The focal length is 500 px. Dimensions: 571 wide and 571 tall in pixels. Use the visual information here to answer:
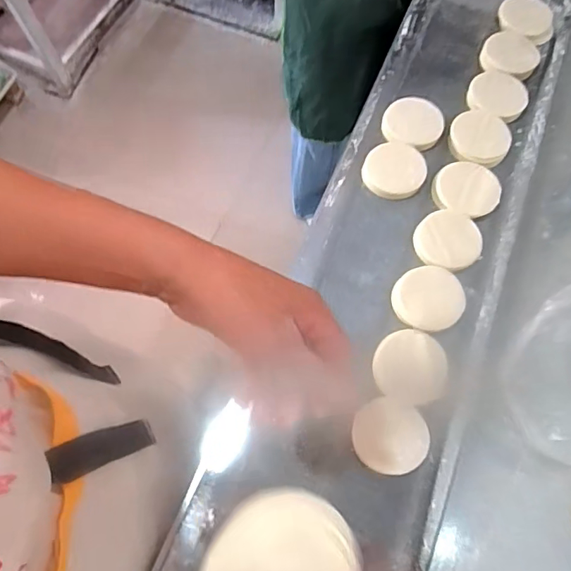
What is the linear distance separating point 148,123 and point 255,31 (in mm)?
581

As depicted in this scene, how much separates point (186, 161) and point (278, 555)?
195.8cm

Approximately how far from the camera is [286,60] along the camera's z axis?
1.183m

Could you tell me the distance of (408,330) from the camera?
24.91 inches

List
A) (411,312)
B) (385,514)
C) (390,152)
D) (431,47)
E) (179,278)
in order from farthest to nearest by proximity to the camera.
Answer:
(431,47)
(390,152)
(411,312)
(385,514)
(179,278)

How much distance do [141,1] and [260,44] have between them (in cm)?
52.9

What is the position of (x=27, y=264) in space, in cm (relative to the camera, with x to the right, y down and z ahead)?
(-17.2, -1.4, 33.4)

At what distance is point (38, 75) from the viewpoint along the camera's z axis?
6.127 feet

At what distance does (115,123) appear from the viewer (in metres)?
2.028

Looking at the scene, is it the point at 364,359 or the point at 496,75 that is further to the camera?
the point at 496,75

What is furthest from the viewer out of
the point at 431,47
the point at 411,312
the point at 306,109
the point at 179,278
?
the point at 306,109

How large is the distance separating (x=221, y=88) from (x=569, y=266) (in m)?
1.711

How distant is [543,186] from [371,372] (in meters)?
0.407

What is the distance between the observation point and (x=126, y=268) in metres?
0.322

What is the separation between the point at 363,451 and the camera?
58.1cm

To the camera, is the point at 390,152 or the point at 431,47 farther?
the point at 431,47

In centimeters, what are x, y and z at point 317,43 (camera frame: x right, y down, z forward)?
(6.8, -51.3, 106.2)

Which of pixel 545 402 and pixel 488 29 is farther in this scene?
pixel 488 29

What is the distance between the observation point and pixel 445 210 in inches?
27.20

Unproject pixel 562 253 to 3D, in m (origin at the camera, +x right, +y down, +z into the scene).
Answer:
(0.399, -0.046, 0.722)

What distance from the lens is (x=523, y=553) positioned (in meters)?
0.587

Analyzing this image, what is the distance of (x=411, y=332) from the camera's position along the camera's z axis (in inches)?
24.89

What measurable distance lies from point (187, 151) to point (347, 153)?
4.725 ft
